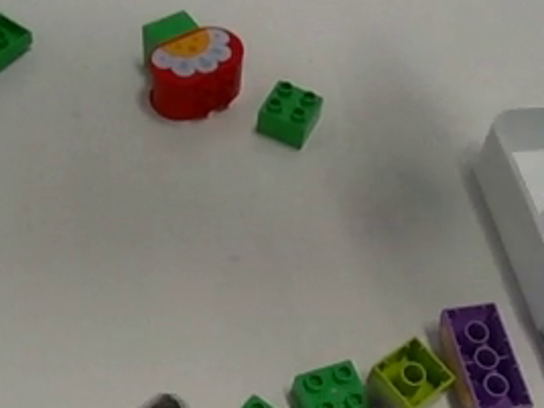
Prompt: Is the surface at (273, 240) less than 300 millimetres from the camera?
Response: no

Prompt: Could you tell me how far apart the surface at (404, 244) and the surface at (486, 246) really are? Measure in mm.
Response: 52

Prompt: is the surface at (37, 319) further away than 790 millimetres from cam
Response: no

Prompt: What's the distance to the surface at (404, 244) from the camera position? Measure in mm.
Response: 480

Prompt: Guess how far the surface at (486, 246) is from the lens. Measure in mm.
Response: 486

